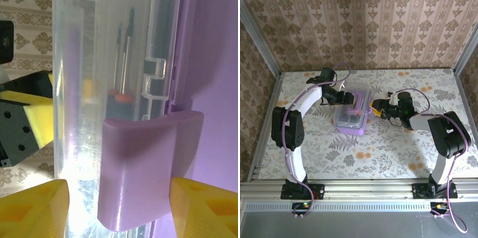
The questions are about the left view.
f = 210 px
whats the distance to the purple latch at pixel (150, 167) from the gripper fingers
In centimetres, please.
1.8 cm
